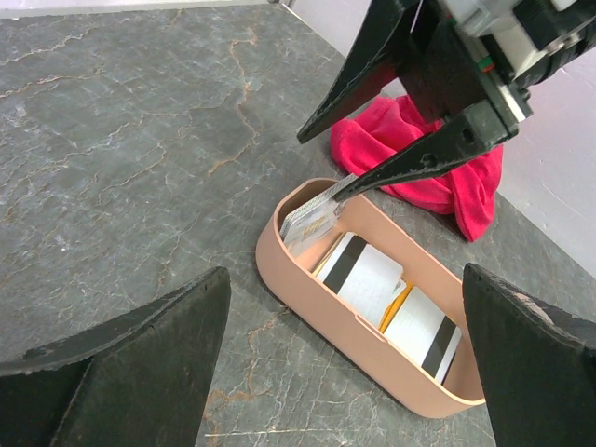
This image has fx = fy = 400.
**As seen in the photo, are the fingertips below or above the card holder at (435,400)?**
above

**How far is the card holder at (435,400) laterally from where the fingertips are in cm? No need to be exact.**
right: 5 centimeters

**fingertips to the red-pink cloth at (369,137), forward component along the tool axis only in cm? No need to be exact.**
24 centimeters

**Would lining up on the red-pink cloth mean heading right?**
yep

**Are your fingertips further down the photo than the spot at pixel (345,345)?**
nope

